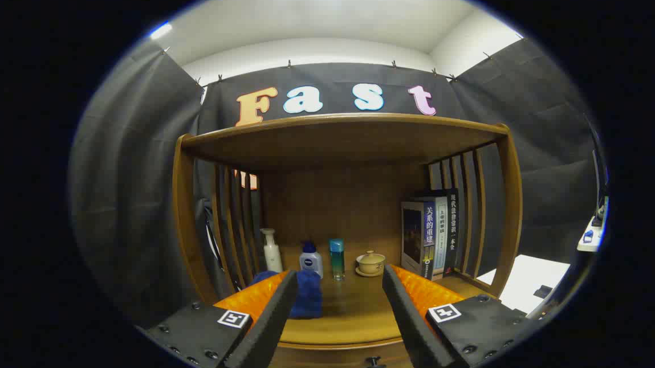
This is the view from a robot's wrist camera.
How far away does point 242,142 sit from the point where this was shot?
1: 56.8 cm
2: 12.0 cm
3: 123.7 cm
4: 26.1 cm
4: 26.1 cm
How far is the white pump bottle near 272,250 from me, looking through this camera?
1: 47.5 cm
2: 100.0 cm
1: 47.5 cm
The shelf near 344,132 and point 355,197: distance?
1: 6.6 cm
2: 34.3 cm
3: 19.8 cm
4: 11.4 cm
2: 34.3 cm
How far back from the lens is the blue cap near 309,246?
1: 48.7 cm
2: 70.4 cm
1: 48.7 cm
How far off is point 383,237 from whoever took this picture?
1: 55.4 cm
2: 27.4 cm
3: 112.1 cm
1: 55.4 cm
